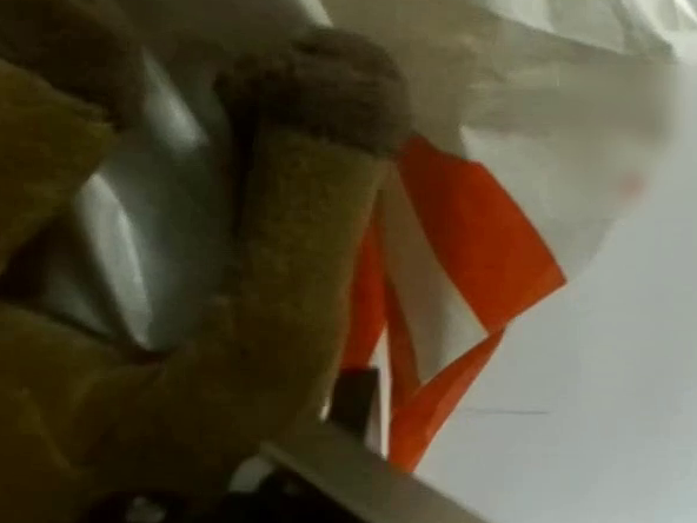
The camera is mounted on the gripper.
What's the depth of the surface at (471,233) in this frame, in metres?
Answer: About 0.165m from the camera.
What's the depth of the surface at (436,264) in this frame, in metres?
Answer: About 0.169m from the camera.
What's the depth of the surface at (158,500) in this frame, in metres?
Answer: About 0.106m from the camera.
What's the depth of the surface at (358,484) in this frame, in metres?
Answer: About 0.110m from the camera.
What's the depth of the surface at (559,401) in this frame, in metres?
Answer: About 0.274m from the camera.
